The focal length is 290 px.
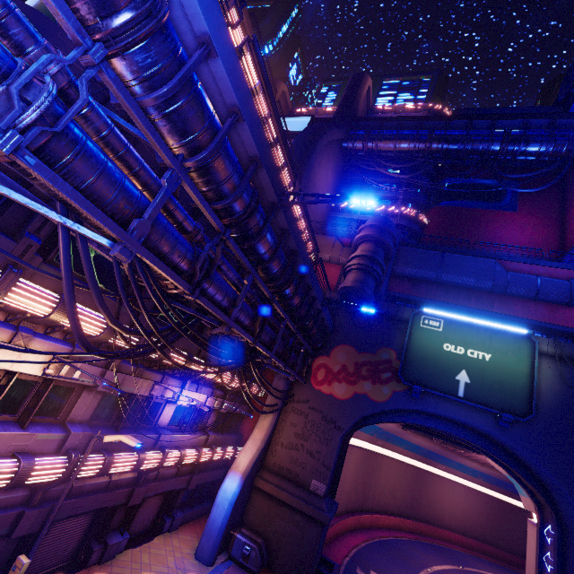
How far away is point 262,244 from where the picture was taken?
419 inches

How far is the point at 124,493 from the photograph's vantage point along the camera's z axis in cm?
1312

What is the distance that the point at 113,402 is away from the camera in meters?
12.4

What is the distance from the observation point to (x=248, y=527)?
723 inches

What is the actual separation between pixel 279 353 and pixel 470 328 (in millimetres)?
13754

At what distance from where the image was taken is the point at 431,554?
32500mm

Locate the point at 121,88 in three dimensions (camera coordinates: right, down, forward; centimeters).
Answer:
(-309, -371, 536)

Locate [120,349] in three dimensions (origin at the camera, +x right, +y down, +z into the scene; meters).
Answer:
(-6.62, 2.48, 11.42)

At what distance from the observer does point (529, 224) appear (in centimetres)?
3372

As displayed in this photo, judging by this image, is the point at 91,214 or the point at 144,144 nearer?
the point at 91,214

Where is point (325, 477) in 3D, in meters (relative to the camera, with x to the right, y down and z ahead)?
(2.51, 12.53, 18.88)

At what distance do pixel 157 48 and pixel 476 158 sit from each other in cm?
4323

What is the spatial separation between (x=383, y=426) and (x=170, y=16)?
112 ft

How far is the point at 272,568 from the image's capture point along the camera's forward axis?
17156mm

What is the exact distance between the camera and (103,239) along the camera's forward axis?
19.7 feet

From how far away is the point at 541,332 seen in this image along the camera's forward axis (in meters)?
21.8

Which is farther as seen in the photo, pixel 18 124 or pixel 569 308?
pixel 569 308

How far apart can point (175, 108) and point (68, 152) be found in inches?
92.6

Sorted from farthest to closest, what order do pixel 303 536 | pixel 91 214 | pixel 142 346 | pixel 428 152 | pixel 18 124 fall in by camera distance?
pixel 428 152
pixel 303 536
pixel 142 346
pixel 91 214
pixel 18 124

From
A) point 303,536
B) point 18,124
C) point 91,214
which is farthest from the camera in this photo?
point 303,536

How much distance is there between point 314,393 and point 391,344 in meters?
6.83

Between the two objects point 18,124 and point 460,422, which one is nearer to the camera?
point 18,124

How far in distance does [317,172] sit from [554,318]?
86.2 feet
